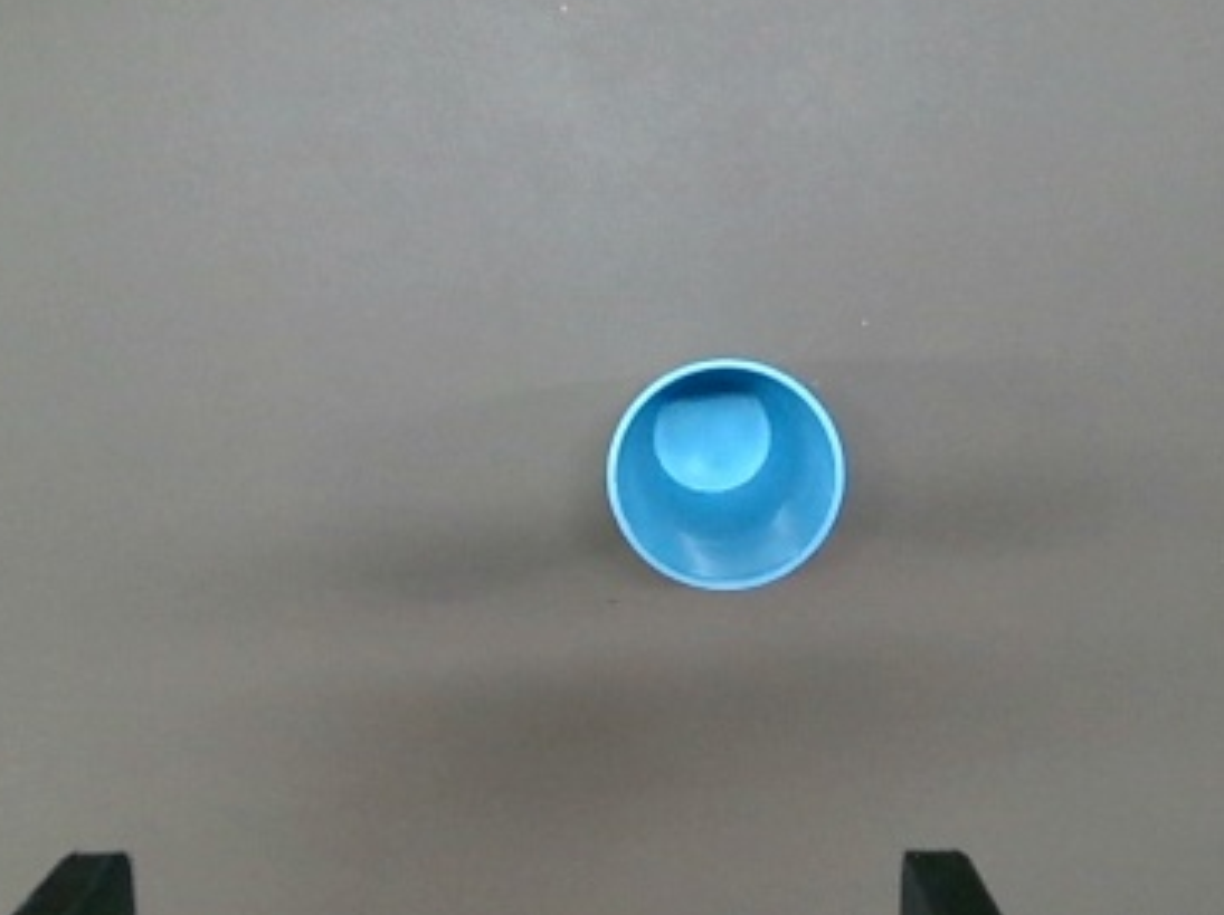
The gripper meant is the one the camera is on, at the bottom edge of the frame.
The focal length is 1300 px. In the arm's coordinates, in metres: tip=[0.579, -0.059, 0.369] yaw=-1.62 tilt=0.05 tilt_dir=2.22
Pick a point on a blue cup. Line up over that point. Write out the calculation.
Blue cup: at (722, 457)
Where the gripper would land: (608, 453)
Gap right in the picture ≈ 0.045 m
Gap up in the picture ≈ -0.010 m
Picture right, in the arm's axes = (cos(yaw), sin(yaw)) = (cos(-1.62), sin(-1.62)) = (-0.049, -0.999)
Picture up, in the arm's axes = (-sin(yaw), cos(yaw)) = (0.999, -0.049)
Move = gap right × picture right + gap up × picture up = 0.045 × (-0.049, -0.999) + (-0.010) × (0.999, -0.049) = (-0.012, -0.044) m
Goal = tip + move = (0.579, -0.059) + (-0.012, -0.044) = (0.567, -0.103) m
Length of the move = √((-0.012)² + (-0.044)²) = 0.046 m
Lined up before moving (within 0.02 m)? 0.046 ≥ 0.02, so no
